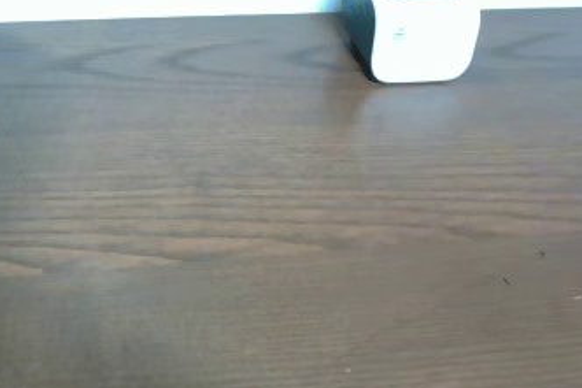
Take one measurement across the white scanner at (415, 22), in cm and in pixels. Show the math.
True span ≈ 11.2 cm
Opposite edges: (346, 22), (479, 22)
Span in pixels = 479 − 346 = 133 px
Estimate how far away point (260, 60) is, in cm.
49.2
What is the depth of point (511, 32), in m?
0.55
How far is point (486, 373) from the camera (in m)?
0.27
